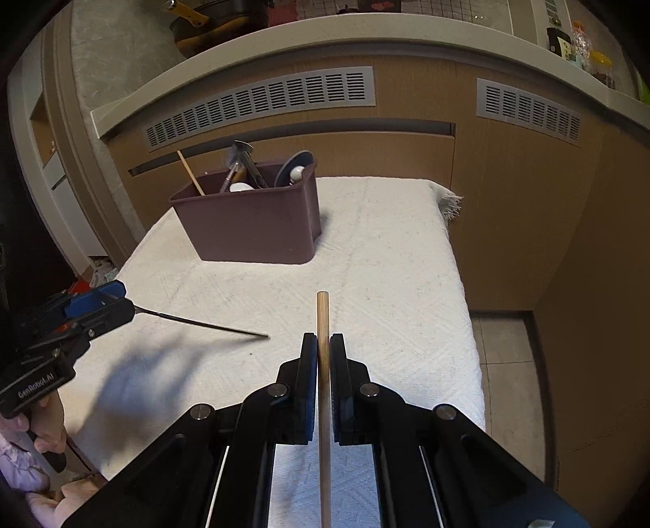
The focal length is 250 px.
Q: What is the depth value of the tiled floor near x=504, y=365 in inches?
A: Around 24.5 inches.
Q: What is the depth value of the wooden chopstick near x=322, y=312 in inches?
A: Around 5.0 inches.
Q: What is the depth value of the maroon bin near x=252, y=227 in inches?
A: Around 10.9 inches.
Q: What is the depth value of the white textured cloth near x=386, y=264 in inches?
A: Around 11.3 inches.
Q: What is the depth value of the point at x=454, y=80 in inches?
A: Around 11.6 inches.
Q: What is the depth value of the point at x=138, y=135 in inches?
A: Around 18.4 inches.
